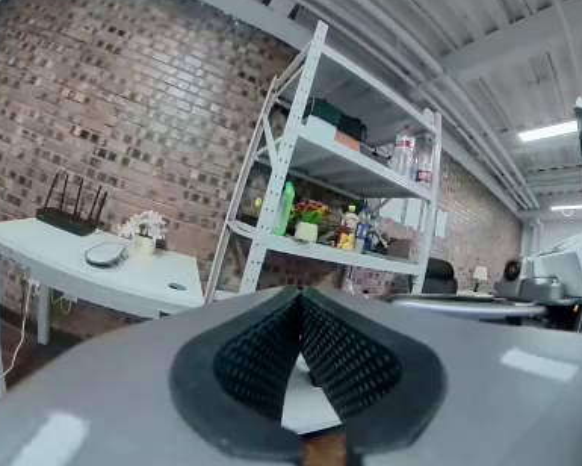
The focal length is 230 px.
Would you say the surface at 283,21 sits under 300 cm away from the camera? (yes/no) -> Yes
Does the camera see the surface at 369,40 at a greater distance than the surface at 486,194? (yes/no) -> No
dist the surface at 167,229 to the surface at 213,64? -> Roughly 105.9 cm
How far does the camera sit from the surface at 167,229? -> Roughly 119.5 cm
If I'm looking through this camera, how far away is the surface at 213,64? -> Roughly 112.9 cm
